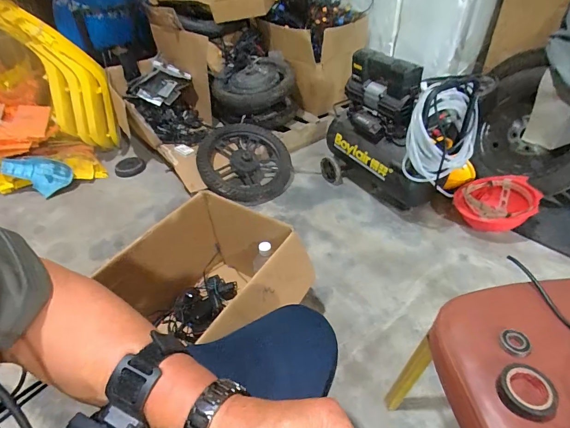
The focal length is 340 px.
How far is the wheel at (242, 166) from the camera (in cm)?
146.6
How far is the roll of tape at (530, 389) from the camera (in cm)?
38.5
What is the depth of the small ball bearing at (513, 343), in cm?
43.1
